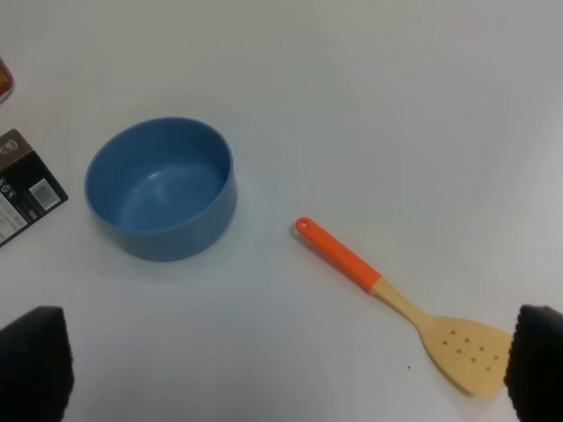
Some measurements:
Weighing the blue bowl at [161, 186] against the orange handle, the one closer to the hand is the orange handle.
